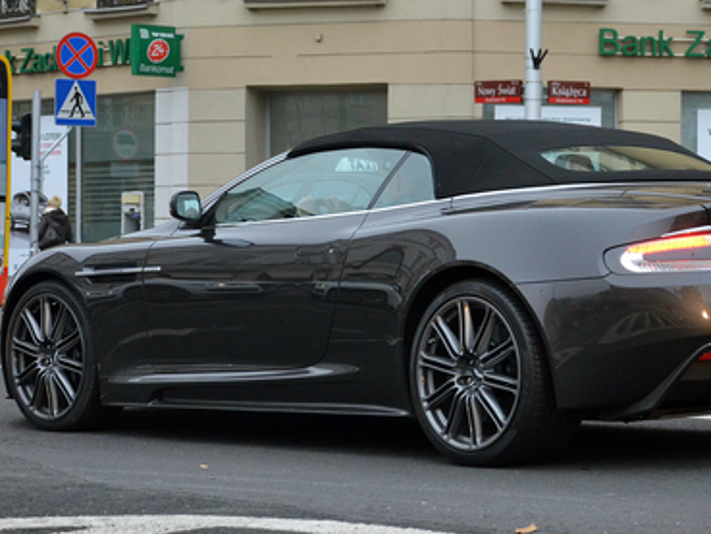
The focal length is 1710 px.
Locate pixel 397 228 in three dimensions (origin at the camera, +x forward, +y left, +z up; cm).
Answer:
(708, -18, 16)

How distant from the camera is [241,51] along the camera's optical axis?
79.9 ft

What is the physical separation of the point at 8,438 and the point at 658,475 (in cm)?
326

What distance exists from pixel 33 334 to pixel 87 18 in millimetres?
17842

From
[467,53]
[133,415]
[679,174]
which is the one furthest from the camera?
[467,53]

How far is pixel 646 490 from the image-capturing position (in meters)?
6.04

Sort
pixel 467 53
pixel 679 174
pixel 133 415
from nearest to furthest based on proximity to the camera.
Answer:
pixel 679 174 → pixel 133 415 → pixel 467 53

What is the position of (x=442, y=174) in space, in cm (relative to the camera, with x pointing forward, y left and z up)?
(717, -36, 39)

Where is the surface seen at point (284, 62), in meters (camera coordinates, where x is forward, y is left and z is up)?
(24.18, 1.00, 2.87)

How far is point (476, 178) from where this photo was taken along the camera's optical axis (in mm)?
7061

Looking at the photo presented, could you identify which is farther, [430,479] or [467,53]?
[467,53]

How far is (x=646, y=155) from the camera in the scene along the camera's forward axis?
7302 mm

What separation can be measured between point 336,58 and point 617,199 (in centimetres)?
1762

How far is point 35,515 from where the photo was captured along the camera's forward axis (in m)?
5.60

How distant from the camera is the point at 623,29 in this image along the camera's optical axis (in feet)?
78.2

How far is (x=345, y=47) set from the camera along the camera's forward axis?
23.9 meters

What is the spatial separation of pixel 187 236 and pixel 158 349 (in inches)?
21.6

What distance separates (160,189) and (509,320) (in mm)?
18889

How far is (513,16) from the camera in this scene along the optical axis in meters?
23.7

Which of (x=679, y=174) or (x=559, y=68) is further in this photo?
(x=559, y=68)

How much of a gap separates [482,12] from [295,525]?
18871 millimetres

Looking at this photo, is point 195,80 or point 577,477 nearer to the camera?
point 577,477

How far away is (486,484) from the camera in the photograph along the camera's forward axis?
6.23m
